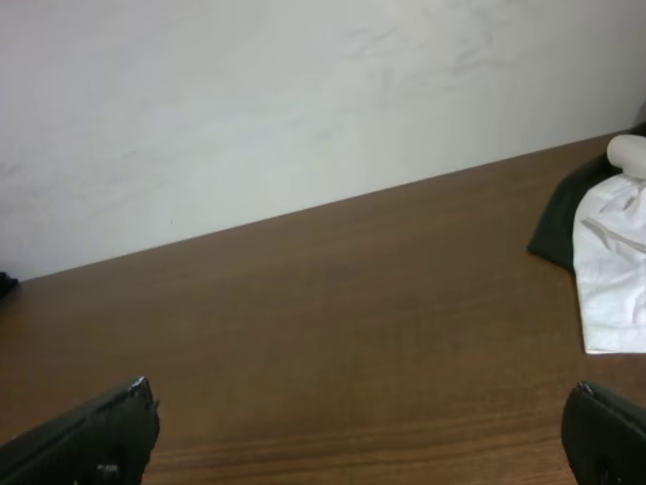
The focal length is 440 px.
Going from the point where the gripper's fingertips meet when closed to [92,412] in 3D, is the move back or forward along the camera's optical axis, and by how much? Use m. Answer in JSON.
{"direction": "back", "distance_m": 0.018}

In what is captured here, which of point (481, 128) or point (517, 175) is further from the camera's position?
point (481, 128)

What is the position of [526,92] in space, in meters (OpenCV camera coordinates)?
(0.261, -0.192, 0.536)

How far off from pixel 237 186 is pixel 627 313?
50.3 cm

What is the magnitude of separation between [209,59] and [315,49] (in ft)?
0.440

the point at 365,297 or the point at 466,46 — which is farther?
the point at 466,46

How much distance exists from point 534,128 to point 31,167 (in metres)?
0.703

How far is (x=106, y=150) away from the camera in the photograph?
0.629 meters

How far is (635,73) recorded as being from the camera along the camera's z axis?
0.511m

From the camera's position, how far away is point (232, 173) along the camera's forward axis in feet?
2.066

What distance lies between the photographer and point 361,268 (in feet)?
1.519

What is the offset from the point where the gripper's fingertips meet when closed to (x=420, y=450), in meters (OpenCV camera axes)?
(0.052, 0.093, 0.169)

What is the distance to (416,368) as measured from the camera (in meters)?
0.321

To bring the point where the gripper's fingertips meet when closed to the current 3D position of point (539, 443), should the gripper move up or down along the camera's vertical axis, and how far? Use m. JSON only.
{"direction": "down", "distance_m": 0.082}

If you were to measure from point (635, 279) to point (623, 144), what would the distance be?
0.564 feet

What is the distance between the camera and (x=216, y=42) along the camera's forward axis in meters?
0.544

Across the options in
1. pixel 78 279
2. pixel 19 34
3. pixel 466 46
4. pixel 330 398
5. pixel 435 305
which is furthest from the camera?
pixel 78 279

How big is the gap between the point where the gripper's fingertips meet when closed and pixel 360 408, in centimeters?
22.8

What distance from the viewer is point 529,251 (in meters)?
0.393

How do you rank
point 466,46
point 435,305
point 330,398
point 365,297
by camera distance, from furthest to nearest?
1. point 466,46
2. point 365,297
3. point 435,305
4. point 330,398

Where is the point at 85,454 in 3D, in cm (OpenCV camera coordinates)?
(-3.9, 3.5, 7.4)

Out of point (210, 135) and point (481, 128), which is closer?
point (481, 128)

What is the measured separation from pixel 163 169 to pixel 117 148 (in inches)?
2.55

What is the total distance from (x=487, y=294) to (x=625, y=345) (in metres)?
0.110

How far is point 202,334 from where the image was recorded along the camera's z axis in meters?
0.452

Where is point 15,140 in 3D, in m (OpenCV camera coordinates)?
(-0.422, -0.140, 0.635)

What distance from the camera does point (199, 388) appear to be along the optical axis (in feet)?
1.259
